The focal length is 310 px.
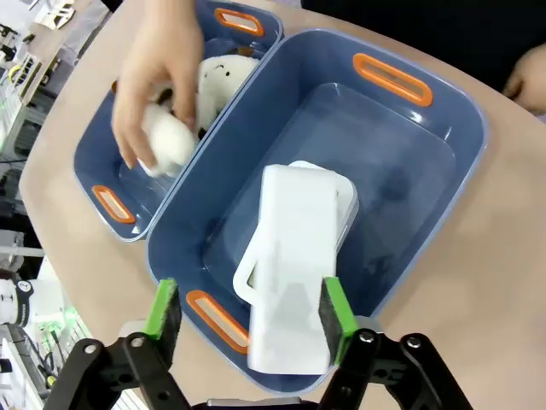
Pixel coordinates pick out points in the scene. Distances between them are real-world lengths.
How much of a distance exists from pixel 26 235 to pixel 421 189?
243.1cm

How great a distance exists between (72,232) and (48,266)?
0.400 meters

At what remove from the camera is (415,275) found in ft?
0.895

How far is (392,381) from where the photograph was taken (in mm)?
94

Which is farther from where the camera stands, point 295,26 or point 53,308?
point 53,308

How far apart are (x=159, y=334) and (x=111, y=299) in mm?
387

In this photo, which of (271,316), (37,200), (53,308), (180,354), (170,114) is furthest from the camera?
(53,308)

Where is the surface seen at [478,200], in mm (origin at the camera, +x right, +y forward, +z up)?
(203, 260, 11)

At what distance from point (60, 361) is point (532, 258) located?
1.024 m

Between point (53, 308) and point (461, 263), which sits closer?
point (461, 263)

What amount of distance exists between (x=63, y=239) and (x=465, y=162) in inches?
24.55

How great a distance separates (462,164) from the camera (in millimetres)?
232

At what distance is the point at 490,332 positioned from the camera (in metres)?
0.232

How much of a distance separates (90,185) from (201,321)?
234 millimetres

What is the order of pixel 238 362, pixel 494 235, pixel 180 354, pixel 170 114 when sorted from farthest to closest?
pixel 180 354, pixel 170 114, pixel 494 235, pixel 238 362

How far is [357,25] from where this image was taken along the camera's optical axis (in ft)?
1.165

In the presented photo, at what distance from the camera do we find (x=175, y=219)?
0.292 m

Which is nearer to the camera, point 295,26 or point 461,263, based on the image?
point 461,263

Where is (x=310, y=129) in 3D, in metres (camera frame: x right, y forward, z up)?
(0.041, 0.331, 0.090)

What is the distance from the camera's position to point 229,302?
1.015ft

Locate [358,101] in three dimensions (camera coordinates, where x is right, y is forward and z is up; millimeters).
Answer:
(93, 316, 120)

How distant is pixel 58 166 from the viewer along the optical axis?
0.539 metres

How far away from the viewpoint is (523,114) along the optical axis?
0.818ft
